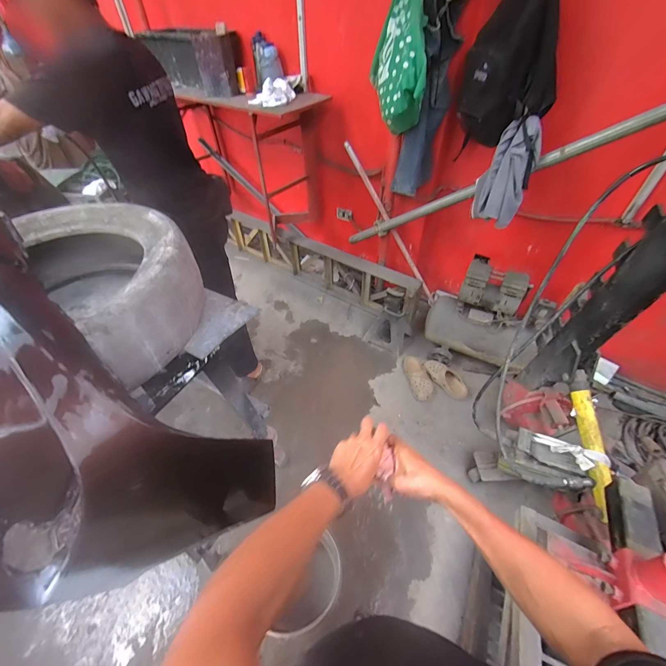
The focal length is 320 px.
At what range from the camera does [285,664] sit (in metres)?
1.021

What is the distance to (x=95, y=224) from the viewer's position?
31.52 inches

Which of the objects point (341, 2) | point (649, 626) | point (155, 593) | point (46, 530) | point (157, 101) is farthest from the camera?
point (341, 2)

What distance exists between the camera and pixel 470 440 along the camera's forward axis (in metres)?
1.508

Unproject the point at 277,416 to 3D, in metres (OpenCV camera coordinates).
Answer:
(-0.286, 0.431, 1.670)

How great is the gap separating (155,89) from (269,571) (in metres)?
1.233

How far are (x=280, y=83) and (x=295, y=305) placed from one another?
3.839 ft

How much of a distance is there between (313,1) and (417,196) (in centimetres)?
94.2

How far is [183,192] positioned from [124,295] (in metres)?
0.683

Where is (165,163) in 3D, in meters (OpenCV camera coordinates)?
(-0.534, -0.540, 1.034)

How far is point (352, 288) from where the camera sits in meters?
2.088

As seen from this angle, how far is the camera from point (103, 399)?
50.1 centimetres

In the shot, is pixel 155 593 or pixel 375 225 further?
pixel 375 225

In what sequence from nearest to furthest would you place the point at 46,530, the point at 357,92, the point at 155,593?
the point at 46,530 → the point at 155,593 → the point at 357,92

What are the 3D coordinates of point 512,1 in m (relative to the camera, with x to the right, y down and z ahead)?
(0.498, -0.921, 0.903)

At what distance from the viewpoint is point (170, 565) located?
1.199 metres

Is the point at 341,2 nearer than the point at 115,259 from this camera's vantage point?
No

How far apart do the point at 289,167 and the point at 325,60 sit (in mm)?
613

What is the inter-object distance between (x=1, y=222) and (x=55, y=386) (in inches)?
15.94

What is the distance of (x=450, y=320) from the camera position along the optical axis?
166.4 centimetres

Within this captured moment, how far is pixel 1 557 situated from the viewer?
543mm

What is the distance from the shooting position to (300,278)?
2265 mm

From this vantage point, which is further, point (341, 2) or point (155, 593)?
point (341, 2)
